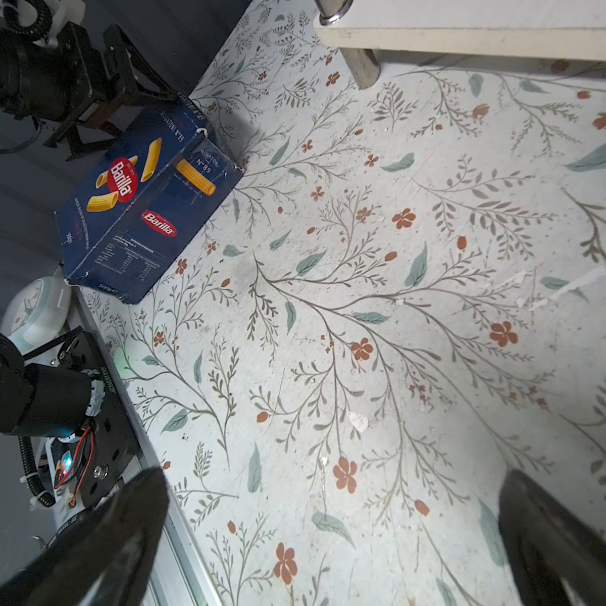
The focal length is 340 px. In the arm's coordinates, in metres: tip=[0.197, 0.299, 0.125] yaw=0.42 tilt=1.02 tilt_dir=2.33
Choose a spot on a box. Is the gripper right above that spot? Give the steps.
Box: pixel (163, 180)
Spot straight below the gripper: (437, 489)
Gap right in the image ≈ -0.214 m
Gap up in the image ≈ 0.247 m
Image right, in the arm's axes = (cos(yaw), sin(yaw)) = (cos(0.42), sin(0.42)) = (0.913, 0.408)
Image up, in the arm's axes = (-sin(yaw), cos(yaw)) = (-0.408, 0.913)
Move = gap right * image right + gap up * image up = -0.214 * (0.913, 0.408) + 0.247 * (-0.408, 0.913) = (-0.296, 0.138) m
Goal = tip + move = (0.197, 0.299) + (-0.296, 0.138) = (-0.099, 0.437) m
Length of the move = sqrt((-0.296)^2 + 0.138^2) = 0.327 m
Lined up (within 0.02 m)? 0.327 >= 0.02, so no
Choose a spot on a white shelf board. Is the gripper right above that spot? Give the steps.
White shelf board: pixel (597, 30)
Spot straight below the gripper: (437, 489)
Gap right in the image ≈ 0.115 m
Gap up in the image ≈ 0.176 m
Image right, in the arm's axes = (cos(yaw), sin(yaw)) = (cos(0.42), sin(0.42)) = (0.913, 0.408)
Image up, in the arm's axes = (-sin(yaw), cos(yaw)) = (-0.408, 0.913)
Move = gap right * image right + gap up * image up = 0.115 * (0.913, 0.408) + 0.176 * (-0.408, 0.913) = (0.033, 0.208) m
Goal = tip + move = (0.197, 0.299) + (0.033, 0.208) = (0.230, 0.507) m
Length of the move = sqrt(0.033^2 + 0.208^2) = 0.211 m
Lined up (within 0.02 m)? 0.211 >= 0.02, so no
